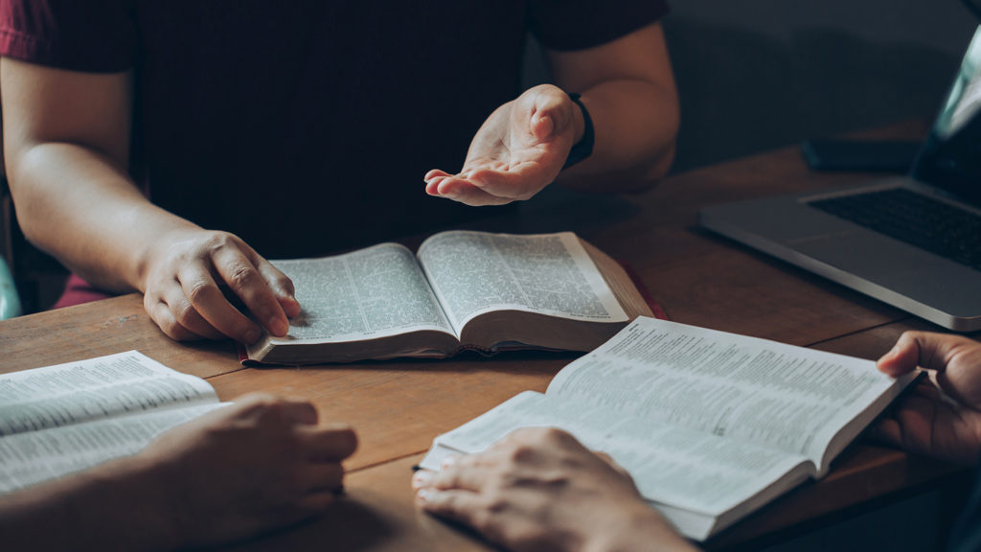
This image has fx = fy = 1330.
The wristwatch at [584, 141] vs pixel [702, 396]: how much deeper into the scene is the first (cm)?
Around 24cm, I think.
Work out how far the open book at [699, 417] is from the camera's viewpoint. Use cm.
Around 77cm.
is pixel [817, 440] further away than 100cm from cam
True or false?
False.
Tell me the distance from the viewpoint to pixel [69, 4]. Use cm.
The depth is 102cm.
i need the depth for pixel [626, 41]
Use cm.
About 120cm from the camera.
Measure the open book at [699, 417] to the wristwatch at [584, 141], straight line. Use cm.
The distance is about 32cm.
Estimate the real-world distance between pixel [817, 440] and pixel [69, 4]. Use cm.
I get 65cm.
